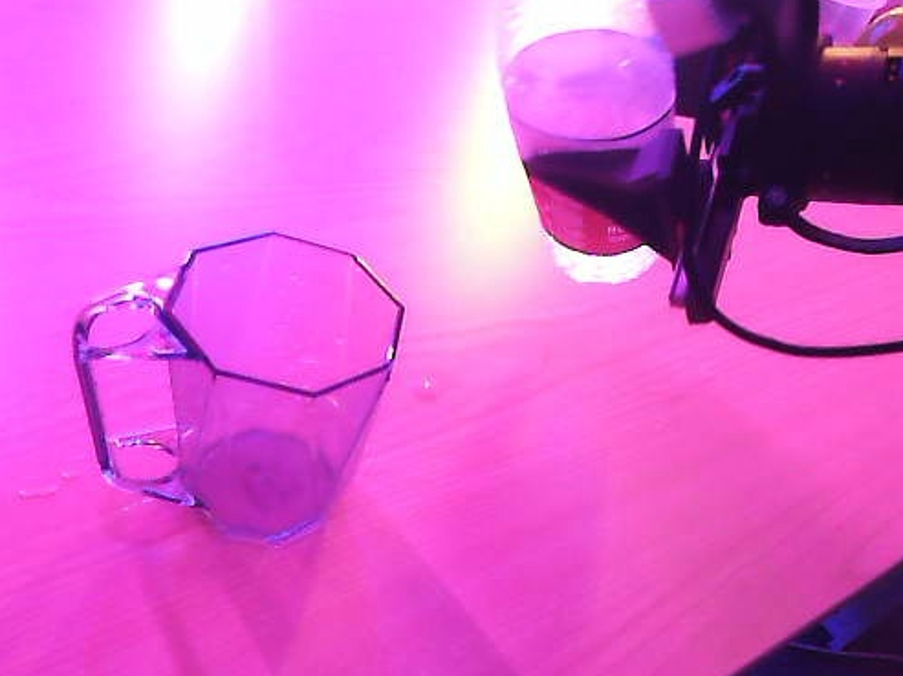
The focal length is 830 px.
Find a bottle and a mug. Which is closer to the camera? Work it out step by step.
Bottle: pixel (588, 87), depth ≈ 33.8 cm
Mug: pixel (235, 376), depth ≈ 26.1 cm
Comparison: 26.1 < 33.8
Answer: mug
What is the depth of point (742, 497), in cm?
44.2
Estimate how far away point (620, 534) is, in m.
0.402
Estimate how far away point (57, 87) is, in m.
0.512
